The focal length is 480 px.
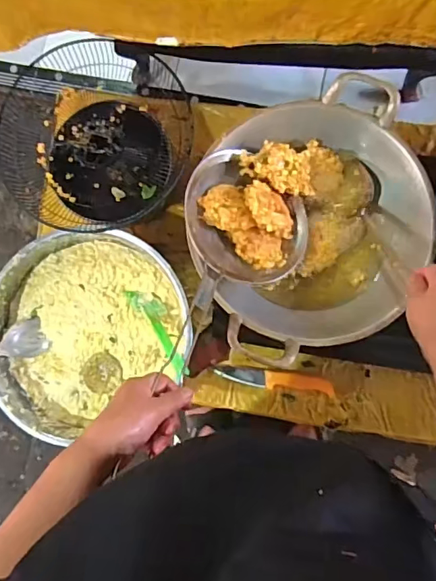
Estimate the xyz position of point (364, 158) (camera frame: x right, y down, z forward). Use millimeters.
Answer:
(238, -221, 791)

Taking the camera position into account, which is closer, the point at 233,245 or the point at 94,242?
the point at 233,245

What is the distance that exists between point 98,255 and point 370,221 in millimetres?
497

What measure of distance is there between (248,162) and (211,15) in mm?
230

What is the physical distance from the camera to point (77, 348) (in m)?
0.91

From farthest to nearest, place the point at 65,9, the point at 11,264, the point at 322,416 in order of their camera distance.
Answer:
the point at 322,416 > the point at 11,264 > the point at 65,9

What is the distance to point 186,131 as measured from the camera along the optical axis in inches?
33.45

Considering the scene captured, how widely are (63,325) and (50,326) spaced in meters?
0.03

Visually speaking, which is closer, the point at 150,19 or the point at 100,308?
the point at 150,19

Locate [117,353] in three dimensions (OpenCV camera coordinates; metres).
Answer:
(-0.193, 0.115, 0.909)

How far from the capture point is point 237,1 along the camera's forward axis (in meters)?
0.67

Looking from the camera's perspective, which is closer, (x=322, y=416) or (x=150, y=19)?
(x=150, y=19)

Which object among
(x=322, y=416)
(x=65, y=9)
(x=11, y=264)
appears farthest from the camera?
(x=322, y=416)

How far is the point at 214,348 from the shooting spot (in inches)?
37.38

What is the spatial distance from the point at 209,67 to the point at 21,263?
736 mm

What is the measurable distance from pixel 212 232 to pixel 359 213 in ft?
0.80

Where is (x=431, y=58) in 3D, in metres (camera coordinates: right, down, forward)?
(0.454, -0.500, 1.020)

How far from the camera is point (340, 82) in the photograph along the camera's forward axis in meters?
0.73

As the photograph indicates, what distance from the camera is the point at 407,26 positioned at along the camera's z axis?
27.85 inches

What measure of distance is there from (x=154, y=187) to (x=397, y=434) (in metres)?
0.63

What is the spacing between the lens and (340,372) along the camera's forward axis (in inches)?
37.50

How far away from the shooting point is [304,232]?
0.79 metres

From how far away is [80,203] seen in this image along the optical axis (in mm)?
885
